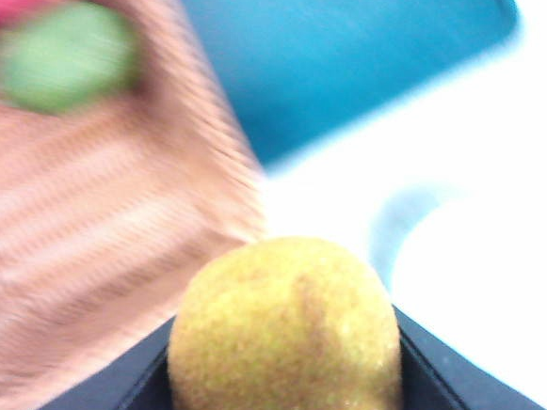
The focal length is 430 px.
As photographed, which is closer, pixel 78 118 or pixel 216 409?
pixel 216 409

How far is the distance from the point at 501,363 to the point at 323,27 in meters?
0.295

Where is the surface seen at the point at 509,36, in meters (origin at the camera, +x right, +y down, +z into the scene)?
(0.193, -0.138, 0.346)

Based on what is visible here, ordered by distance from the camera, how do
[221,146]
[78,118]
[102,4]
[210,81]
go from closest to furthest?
[221,146], [102,4], [78,118], [210,81]

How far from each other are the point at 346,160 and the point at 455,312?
0.477ft

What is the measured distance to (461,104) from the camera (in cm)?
33.9

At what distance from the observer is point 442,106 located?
0.337m

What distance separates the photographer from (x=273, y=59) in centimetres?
32.1

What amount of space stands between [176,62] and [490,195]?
0.256 metres

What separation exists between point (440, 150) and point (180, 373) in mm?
301

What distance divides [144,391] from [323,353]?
0.037 metres

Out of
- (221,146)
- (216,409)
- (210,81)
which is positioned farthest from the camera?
(210,81)

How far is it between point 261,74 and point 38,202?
0.176m

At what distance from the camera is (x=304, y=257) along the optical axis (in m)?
0.089

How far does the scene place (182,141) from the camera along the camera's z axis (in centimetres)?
27.7

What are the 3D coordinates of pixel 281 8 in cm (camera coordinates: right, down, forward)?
(0.6, -14.7, 32.4)

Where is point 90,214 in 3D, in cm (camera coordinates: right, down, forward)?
(-12.1, 0.7, 28.9)

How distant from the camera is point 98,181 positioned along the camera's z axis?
0.956ft

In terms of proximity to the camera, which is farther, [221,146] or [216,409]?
[221,146]

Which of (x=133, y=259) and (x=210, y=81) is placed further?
(x=210, y=81)

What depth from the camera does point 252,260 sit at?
0.298ft

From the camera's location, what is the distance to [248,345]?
0.254 ft

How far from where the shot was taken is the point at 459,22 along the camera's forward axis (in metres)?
0.341
